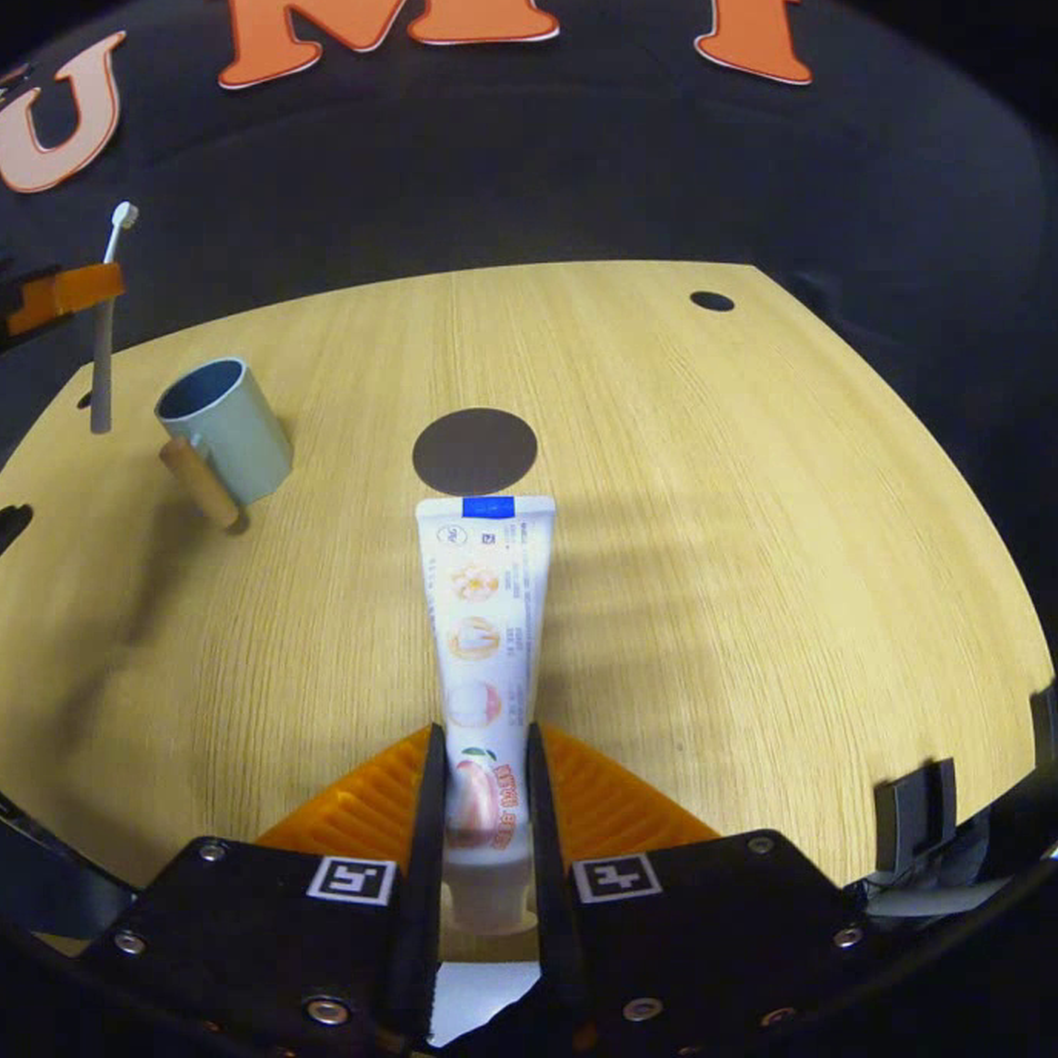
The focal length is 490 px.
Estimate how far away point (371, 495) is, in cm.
34.3
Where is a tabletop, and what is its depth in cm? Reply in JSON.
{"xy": [798, 566], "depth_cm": 26.2}
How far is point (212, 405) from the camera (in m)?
0.287
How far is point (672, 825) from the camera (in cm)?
8.0
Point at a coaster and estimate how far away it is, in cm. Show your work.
Pixel: (474, 451)
Endpoints: (412, 452), (537, 452)
Size in the image = 537 - 412 = 125 px
Real size ~ 9.3 cm
Depth = focal length * real size / size in the image = 490 * 9.3 / 125 = 36.5 cm
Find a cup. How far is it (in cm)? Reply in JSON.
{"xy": [225, 428], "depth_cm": 30.3}
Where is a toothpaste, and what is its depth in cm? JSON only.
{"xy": [482, 628], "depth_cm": 12.1}
